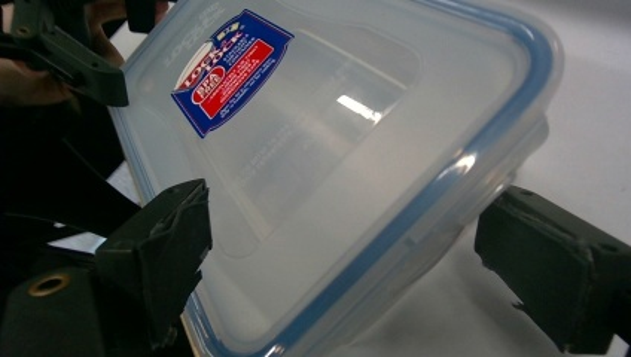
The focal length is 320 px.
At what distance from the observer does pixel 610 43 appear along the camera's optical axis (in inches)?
5.29

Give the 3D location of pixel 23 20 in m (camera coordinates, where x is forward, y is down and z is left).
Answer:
(0.166, -0.081, 0.150)

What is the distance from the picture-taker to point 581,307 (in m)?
0.06

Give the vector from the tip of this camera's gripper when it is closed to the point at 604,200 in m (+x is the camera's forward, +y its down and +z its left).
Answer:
(0.004, 0.001, -0.096)

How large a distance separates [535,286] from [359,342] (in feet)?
0.27

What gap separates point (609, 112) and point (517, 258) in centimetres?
9.3

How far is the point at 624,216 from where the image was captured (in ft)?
0.37

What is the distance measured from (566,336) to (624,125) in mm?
102

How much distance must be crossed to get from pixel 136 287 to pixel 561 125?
0.16 m

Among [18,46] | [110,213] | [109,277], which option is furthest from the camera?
[110,213]

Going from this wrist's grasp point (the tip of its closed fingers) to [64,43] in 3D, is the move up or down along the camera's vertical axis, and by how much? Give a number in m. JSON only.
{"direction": "up", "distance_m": 0.077}

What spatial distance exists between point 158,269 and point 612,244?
89 millimetres

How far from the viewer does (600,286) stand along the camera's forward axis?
0.06 meters

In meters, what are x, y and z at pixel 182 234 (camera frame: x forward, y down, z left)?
(0.074, 0.013, 0.030)

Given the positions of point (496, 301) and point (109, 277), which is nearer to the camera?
point (109, 277)

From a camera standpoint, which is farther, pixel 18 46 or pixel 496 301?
pixel 18 46

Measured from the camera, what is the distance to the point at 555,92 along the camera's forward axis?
0.14m

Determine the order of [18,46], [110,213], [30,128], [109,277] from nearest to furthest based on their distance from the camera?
1. [109,277]
2. [18,46]
3. [30,128]
4. [110,213]

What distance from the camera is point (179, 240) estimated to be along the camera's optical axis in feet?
0.24

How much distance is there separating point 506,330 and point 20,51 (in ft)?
0.85

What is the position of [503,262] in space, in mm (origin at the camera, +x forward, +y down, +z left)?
(82, 22, -48)

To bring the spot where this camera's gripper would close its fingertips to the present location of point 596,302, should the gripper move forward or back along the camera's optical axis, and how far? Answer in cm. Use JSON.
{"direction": "back", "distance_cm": 5.2}

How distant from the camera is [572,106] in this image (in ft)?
0.43

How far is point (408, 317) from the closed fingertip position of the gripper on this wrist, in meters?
0.06

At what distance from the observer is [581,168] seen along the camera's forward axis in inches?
4.84

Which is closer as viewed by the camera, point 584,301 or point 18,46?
point 584,301

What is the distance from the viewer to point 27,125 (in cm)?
32.4
